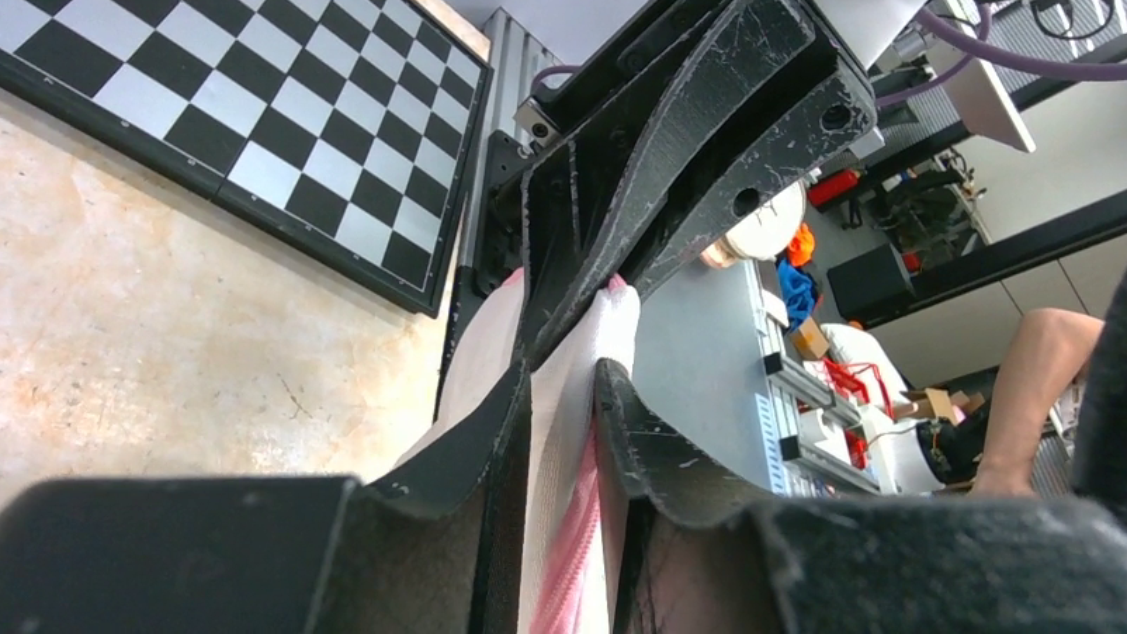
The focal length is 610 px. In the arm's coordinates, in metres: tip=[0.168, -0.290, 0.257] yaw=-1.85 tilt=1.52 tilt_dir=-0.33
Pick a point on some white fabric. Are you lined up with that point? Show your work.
White fabric: pixel (579, 409)
Where the gripper would land if lowered vertically: (225, 555)
Error right in the picture: about 0.005 m
Error up in the picture: about -0.007 m (as if seen from straight overhead; perspective puts the point's pixel above the landing spot)
Picture right, in the arm's axes = (cos(yaw), sin(yaw)) = (cos(-1.85), sin(-1.85)) = (-0.276, -0.961)
Picture up, in the arm's axes = (-sin(yaw), cos(yaw)) = (0.961, -0.276)
Move = error right * picture right + error up * picture up = 0.005 * (-0.276, -0.961) + (-0.007) * (0.961, -0.276) = (-0.008, -0.003) m
New position = tip + move = (0.168, -0.290) + (-0.008, -0.003) = (0.160, -0.293) m
Length of the move = sqrt((-0.008)^2 + (-0.003)^2) = 0.009 m
Lined up (within 0.02 m)? 0.009 < 0.02, so yes
